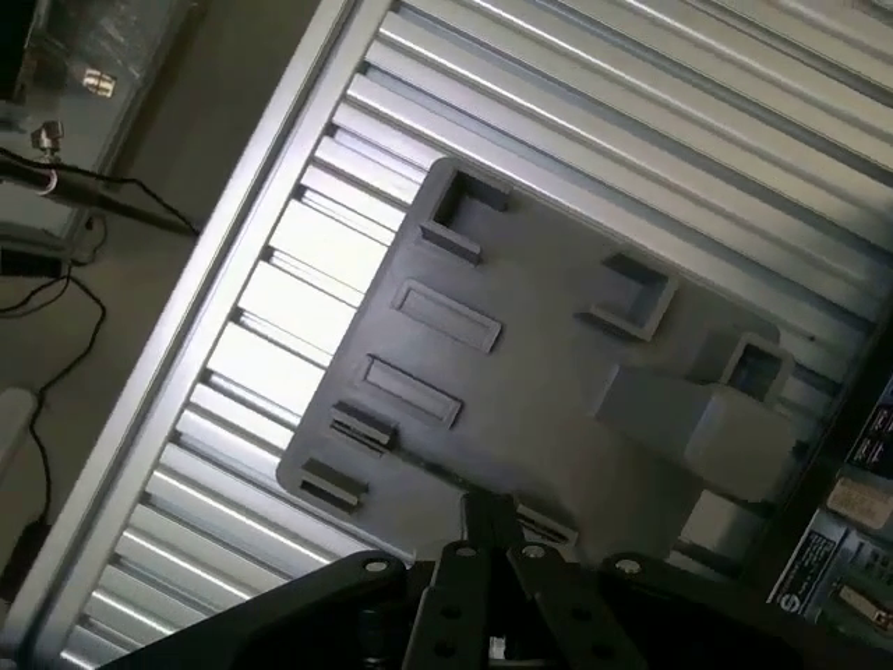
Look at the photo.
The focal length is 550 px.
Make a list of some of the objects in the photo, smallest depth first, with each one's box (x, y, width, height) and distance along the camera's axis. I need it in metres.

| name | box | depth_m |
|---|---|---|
| gray plastic block | [597, 366, 198, 136] | 0.166 |
| gray plastic block | [329, 402, 67, 54] | 0.282 |
| gray plastic block | [689, 329, 105, 77] | 0.282 |
| gray plastic block | [300, 459, 67, 55] | 0.282 |
| gray plastic block | [516, 501, 63, 48] | 0.282 |
| gray plastic tray | [278, 159, 501, 402] | 0.294 |
| gray plastic block | [585, 251, 95, 91] | 0.301 |

